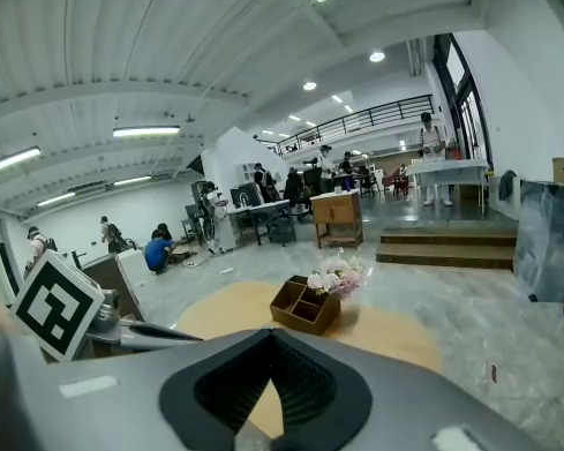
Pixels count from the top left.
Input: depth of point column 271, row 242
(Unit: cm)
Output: It's roughly 372.3 cm from the lens.
